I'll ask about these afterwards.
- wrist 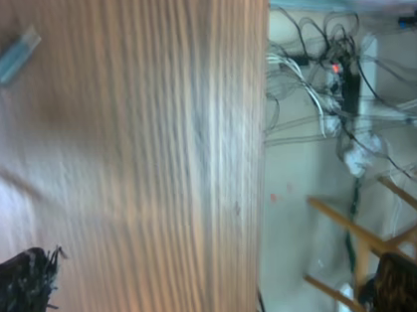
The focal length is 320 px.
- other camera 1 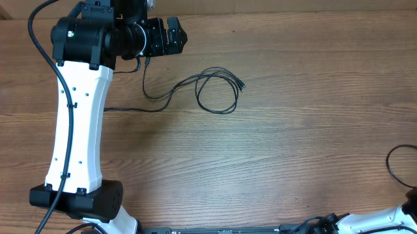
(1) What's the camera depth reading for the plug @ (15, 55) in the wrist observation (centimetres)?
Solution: 15.7 cm.
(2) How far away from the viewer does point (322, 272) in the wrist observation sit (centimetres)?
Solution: 142.6 cm.
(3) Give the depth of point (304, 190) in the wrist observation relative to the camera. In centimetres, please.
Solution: 123.0 cm.
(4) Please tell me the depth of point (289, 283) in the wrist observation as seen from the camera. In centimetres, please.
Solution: 133.3 cm.
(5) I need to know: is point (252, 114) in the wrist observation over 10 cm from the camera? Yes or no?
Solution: Yes.
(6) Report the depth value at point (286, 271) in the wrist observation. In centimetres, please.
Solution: 130.6 cm.
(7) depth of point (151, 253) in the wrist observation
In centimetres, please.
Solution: 22.4 cm.
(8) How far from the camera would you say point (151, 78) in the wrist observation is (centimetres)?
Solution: 19.2 cm.
